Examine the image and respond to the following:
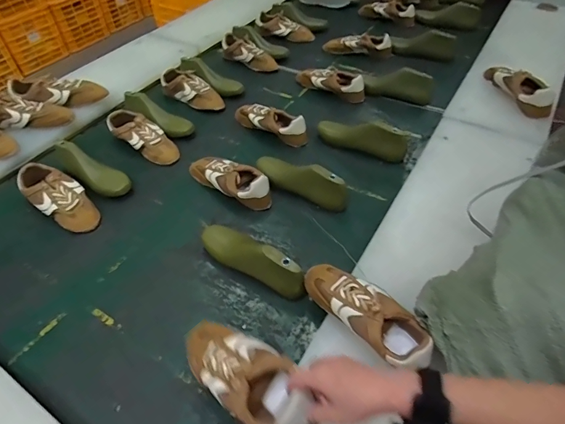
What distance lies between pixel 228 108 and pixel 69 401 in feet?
2.677

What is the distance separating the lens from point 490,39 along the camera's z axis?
1291 millimetres

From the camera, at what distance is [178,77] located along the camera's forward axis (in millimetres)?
1088

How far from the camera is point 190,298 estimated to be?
69.3cm

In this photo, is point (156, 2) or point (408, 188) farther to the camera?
point (156, 2)

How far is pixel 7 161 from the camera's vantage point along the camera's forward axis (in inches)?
34.92

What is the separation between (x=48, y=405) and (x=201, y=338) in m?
0.262

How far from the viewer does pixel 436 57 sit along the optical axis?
1.343 m

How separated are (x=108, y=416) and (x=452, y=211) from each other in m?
0.701

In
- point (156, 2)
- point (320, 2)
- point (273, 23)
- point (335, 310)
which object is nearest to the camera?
point (335, 310)

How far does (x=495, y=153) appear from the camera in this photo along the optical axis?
2.977 ft

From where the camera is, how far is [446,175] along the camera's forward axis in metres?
0.858

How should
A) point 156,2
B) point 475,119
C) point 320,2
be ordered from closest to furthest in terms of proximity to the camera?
point 475,119 < point 320,2 < point 156,2

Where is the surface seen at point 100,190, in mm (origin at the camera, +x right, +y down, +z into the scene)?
(-419, -50, 843)

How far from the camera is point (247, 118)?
3.315ft

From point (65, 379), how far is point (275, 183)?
544 mm

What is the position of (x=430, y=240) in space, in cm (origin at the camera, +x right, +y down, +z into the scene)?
(29.1, 5.7, 74.3)

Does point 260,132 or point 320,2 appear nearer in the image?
point 260,132

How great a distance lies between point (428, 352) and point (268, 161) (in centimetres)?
52.0

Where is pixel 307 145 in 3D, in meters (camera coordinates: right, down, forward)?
(0.066, -0.174, 0.985)

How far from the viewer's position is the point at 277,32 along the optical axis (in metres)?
1.382

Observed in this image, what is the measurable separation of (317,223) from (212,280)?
0.842 feet

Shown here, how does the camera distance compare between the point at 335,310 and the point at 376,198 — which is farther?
the point at 376,198
